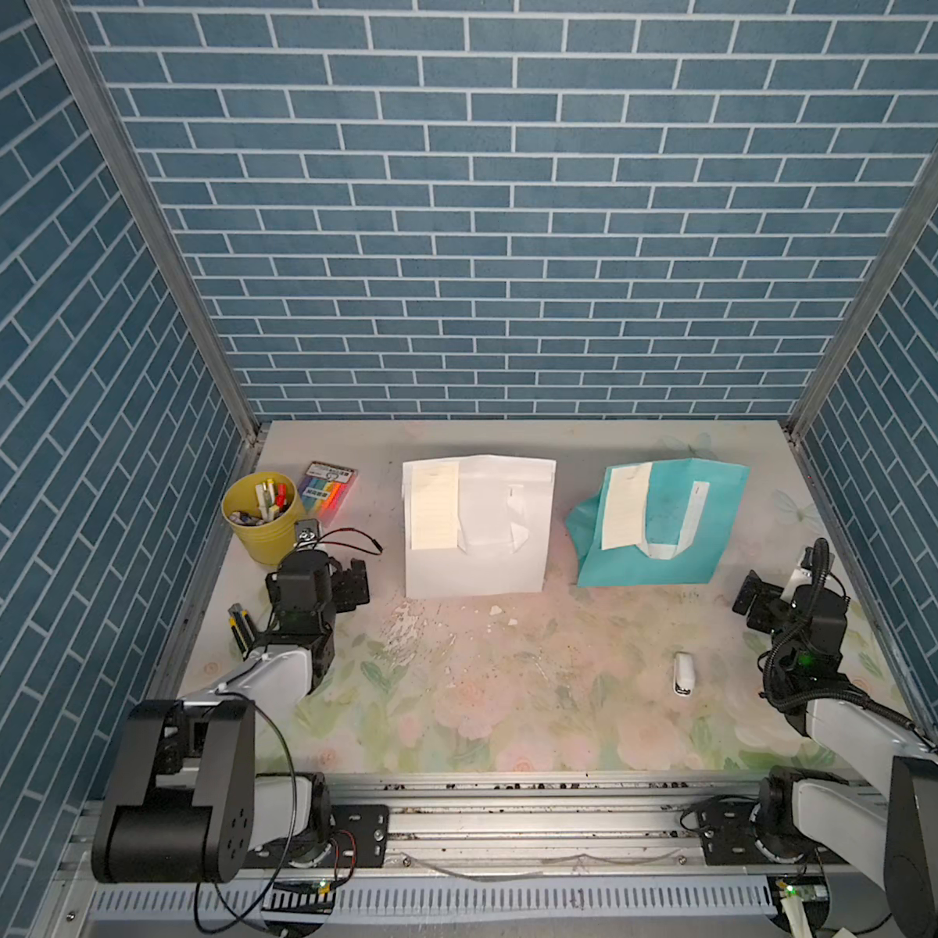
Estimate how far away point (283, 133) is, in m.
0.83
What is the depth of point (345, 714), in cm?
85.6
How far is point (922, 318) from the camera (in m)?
0.92
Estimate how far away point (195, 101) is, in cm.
79.3
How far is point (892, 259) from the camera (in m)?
0.95
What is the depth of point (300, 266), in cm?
98.6
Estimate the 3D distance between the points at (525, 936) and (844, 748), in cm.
43.5
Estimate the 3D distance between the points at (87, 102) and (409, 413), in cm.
69.6
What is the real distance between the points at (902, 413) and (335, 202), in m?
0.98
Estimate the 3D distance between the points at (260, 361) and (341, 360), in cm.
16.3
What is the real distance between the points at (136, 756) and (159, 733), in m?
0.02
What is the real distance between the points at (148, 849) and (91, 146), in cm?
88.2
